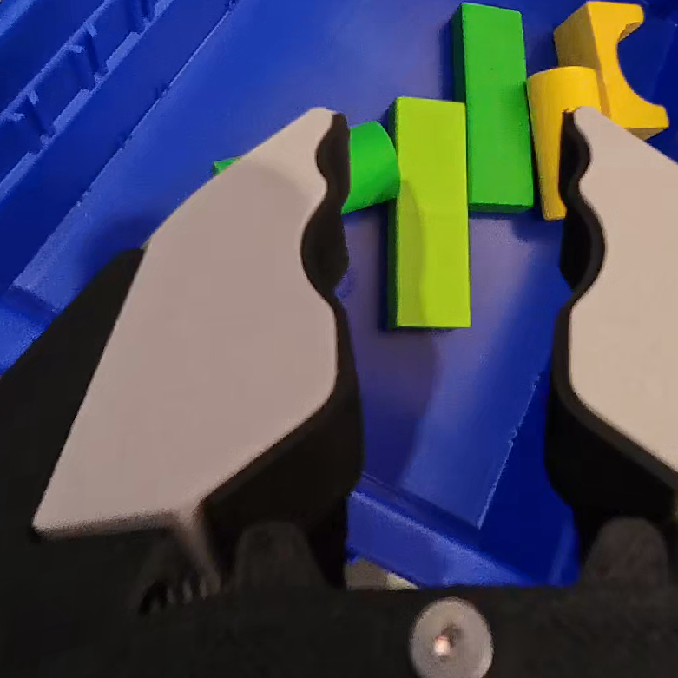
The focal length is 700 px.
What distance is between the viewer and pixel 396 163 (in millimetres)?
250

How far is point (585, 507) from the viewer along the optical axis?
80 millimetres

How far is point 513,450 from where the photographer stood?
11.08 inches

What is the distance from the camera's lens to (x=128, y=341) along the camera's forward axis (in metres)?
0.088

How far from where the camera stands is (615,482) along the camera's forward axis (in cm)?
7.2

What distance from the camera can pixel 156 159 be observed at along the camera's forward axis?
0.262 metres
